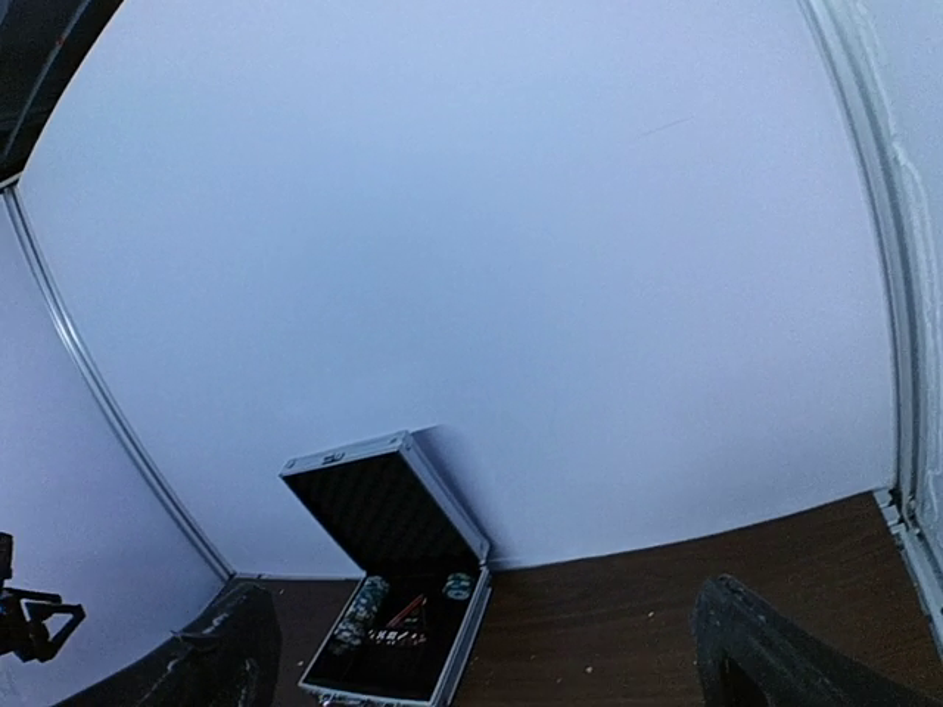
Question: If we only count the gripper's forward direction, how far is the silver case located at 401,442 from the fingertips?
Answer: 38.0 cm

Question: am i left of the silver case located at 401,442
Reply YES or NO.
Answer: NO

